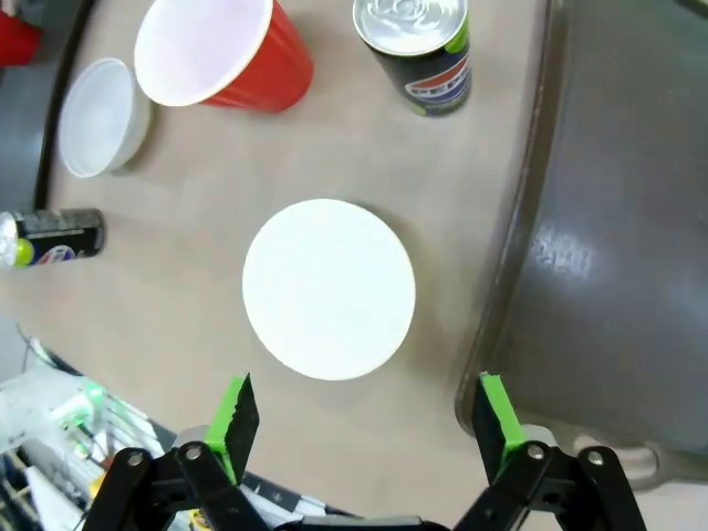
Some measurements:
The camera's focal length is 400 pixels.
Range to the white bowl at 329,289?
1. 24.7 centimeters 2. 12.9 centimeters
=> 1. 24.7 centimeters
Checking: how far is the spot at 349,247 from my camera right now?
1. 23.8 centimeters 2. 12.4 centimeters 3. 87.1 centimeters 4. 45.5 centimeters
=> 1. 23.8 centimeters
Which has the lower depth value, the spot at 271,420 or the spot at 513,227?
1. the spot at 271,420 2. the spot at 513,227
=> 2. the spot at 513,227
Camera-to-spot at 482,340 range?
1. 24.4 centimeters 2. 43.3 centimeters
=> 1. 24.4 centimeters
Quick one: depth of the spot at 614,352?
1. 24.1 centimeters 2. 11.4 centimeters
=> 1. 24.1 centimeters
